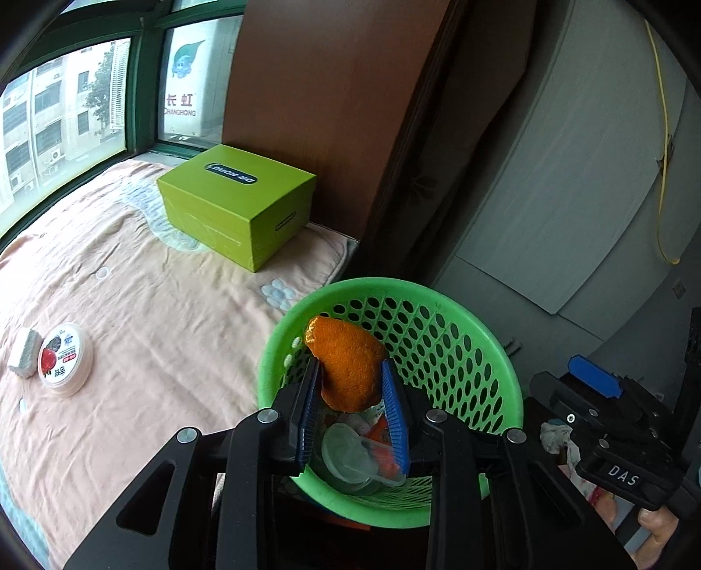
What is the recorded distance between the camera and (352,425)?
38.3 cm

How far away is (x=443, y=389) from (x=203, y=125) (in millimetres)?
1094

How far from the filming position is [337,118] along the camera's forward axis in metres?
0.32

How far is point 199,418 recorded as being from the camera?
204 mm

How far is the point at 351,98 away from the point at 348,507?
0.44m

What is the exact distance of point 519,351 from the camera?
2.530 ft

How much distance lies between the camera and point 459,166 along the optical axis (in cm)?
58.1

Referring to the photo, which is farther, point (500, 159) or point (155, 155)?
point (155, 155)

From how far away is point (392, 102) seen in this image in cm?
28.1

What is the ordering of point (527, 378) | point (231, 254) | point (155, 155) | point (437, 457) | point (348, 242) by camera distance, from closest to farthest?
point (437, 457), point (231, 254), point (348, 242), point (155, 155), point (527, 378)

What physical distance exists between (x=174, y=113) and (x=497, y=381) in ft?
4.10

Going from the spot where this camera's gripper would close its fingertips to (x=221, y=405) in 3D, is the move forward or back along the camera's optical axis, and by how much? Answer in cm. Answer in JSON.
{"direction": "forward", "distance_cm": 8.9}

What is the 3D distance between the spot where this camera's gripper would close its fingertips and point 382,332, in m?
0.25

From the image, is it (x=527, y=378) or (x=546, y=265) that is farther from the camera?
(x=527, y=378)

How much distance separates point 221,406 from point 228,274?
17.5 cm

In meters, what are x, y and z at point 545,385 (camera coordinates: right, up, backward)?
(0.119, -0.053, -0.126)

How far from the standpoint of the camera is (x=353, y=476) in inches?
12.32

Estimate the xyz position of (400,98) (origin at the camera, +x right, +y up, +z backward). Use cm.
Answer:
(6.5, 25.7, -27.4)

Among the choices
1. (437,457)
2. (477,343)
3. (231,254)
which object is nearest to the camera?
(437,457)

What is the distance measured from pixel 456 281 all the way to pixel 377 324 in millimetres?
421

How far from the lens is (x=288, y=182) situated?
0.33 meters

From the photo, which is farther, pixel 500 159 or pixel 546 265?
pixel 546 265

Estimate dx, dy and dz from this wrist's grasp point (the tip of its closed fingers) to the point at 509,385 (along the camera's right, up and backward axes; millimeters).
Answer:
(181, -64, -124)

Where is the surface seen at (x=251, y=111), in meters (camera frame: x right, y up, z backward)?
(-0.159, 0.301, -0.338)

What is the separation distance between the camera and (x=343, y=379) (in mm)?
117

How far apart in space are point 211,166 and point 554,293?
83.1cm

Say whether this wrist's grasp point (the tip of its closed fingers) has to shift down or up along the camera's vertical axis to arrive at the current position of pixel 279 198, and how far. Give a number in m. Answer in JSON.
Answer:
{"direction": "up", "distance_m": 0.157}
